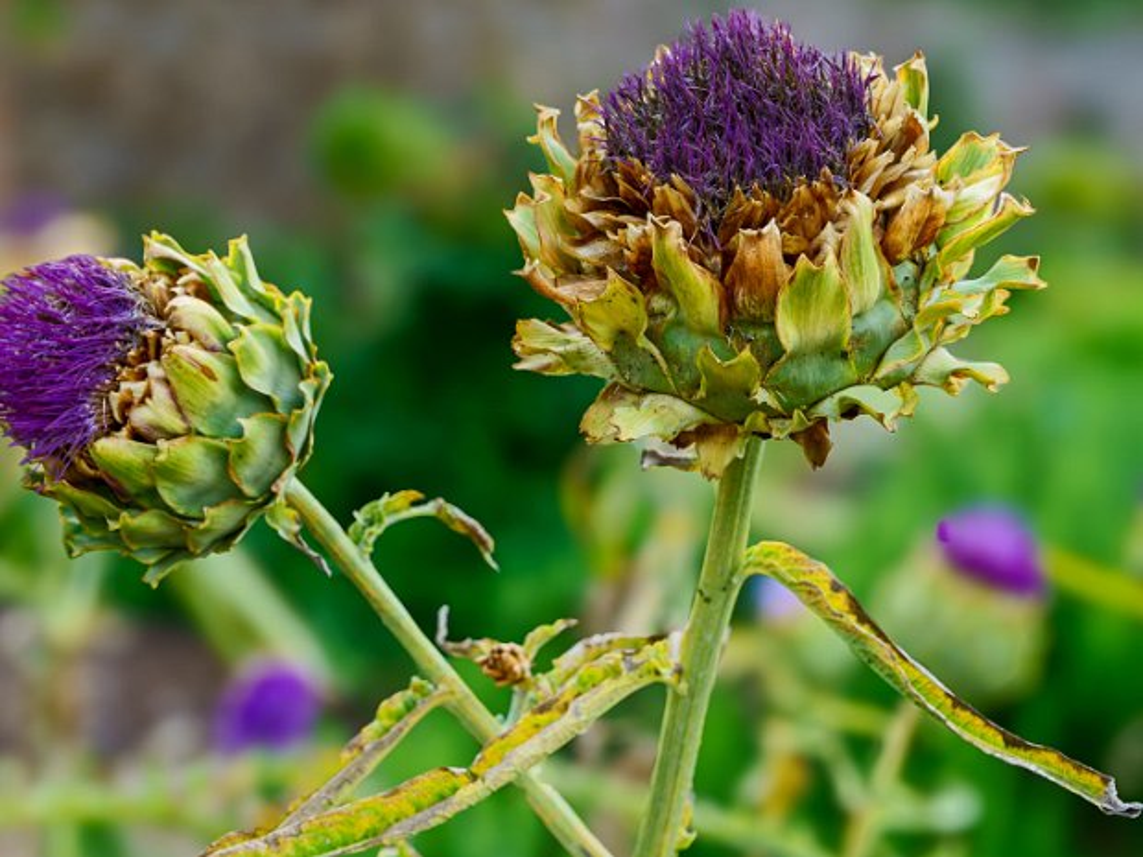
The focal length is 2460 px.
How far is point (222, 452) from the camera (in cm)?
55.2
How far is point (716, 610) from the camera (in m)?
0.553
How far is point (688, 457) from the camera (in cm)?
54.3
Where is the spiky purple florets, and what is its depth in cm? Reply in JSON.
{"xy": [738, 109], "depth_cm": 54.2}
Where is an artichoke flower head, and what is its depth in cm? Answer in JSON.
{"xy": [762, 246], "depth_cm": 52.9}
